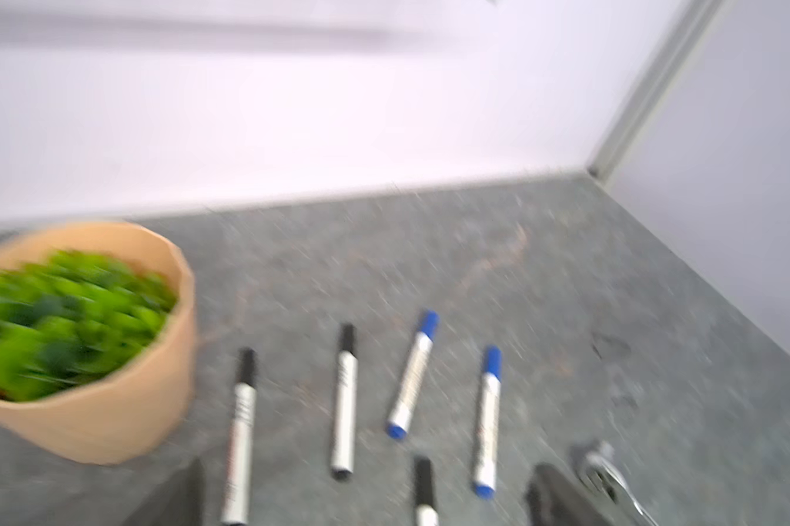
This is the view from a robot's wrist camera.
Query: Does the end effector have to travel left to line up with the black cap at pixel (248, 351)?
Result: yes
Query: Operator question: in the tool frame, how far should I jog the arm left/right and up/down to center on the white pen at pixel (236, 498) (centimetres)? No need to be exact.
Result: left 8 centimetres, down 18 centimetres
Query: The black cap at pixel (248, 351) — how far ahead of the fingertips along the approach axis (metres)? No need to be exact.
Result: about 0.24 metres
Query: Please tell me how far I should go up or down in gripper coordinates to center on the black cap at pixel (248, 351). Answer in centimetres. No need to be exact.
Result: down 14 centimetres
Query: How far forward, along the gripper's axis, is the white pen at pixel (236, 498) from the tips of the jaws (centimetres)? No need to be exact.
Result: about 12 centimetres
